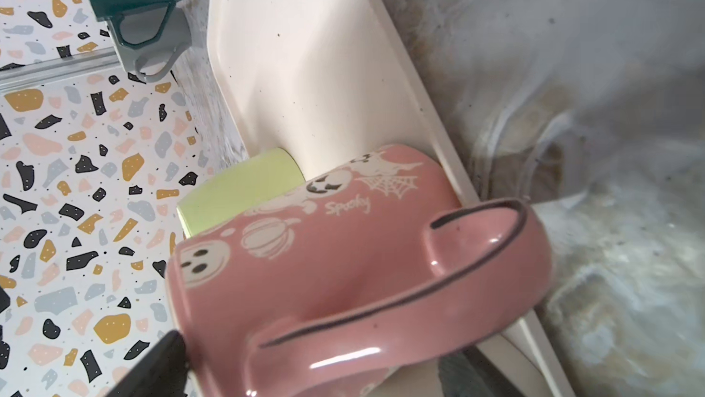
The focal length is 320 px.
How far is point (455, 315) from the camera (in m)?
0.072
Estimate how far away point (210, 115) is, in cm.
56.3
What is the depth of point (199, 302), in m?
0.094
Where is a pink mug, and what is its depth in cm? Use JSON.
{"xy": [351, 280], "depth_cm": 9.9}
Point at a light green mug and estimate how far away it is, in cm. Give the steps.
Location: (259, 179)
Edge pixels: (179, 217), (294, 161)
Size in pixels = √((294 − 179)² + (217 − 161)²) = 128 px
True size ≈ 10.6 cm
Distance = focal length × true size ÷ size in pixels = 320 × 10.6 ÷ 128 = 26.5 cm
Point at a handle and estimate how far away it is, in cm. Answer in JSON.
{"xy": [376, 331], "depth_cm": 7.2}
